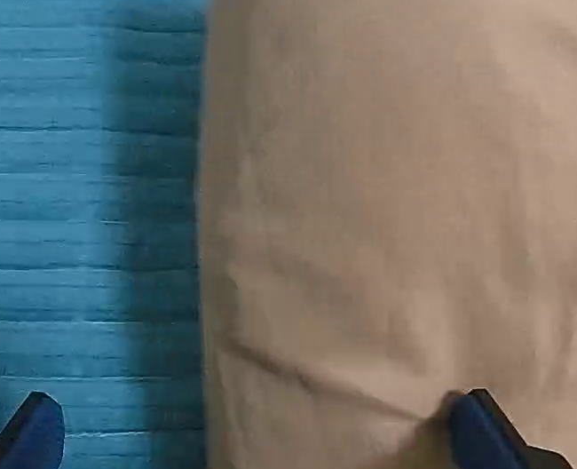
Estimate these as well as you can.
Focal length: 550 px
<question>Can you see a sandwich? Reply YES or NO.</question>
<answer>NO.</answer>
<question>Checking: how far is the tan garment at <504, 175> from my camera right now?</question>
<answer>Around 11.4 cm.</answer>
